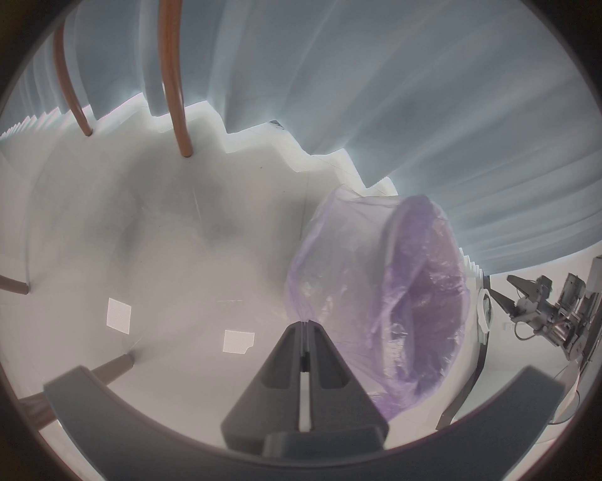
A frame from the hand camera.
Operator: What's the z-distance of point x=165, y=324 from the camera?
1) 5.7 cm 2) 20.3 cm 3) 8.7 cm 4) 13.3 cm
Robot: 2) 20.3 cm
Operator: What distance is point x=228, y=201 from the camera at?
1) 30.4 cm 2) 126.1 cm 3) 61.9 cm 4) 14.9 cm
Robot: 1) 30.4 cm
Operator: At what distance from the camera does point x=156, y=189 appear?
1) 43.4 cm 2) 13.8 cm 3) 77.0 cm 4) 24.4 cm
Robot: 4) 24.4 cm
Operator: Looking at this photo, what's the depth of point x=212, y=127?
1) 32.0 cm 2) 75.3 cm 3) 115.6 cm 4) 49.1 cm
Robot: 1) 32.0 cm
